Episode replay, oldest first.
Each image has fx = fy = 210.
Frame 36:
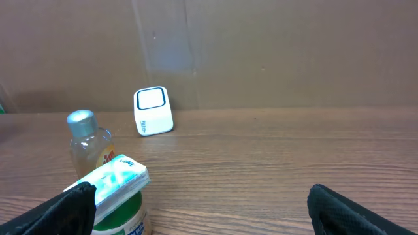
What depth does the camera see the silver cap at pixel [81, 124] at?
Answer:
25.6 centimetres
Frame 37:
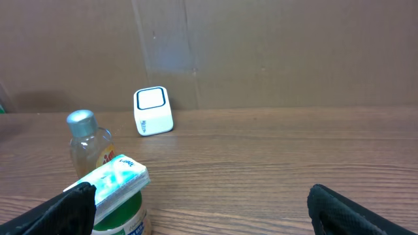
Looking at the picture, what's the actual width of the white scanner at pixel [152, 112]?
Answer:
8.8 centimetres
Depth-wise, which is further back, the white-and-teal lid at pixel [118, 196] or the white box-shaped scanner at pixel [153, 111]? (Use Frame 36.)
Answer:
the white box-shaped scanner
